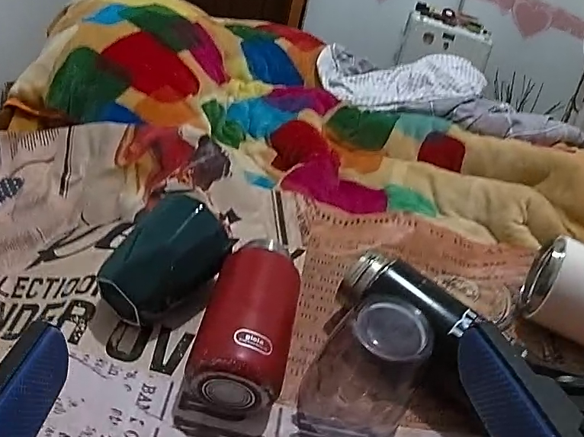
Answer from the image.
### Should a planner that only sees the right half of the picture be able to grasp the dark green cup?
no

### If this photo were flipped top-to-bottom, on which side would the dark green cup appear, left or right?
left

